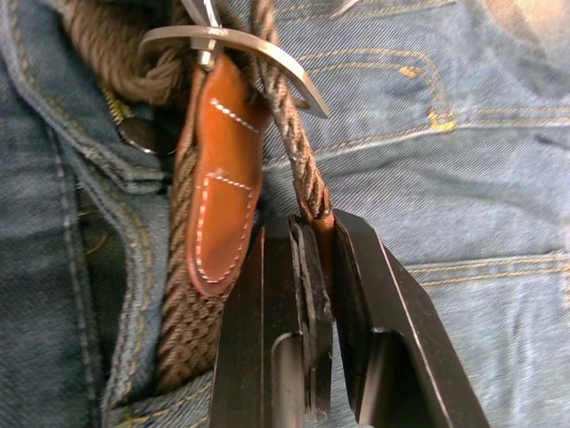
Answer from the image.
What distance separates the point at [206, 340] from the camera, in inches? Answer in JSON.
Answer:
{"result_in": 3.6}
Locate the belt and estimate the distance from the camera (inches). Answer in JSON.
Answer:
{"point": [191, 358], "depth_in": 3.5}
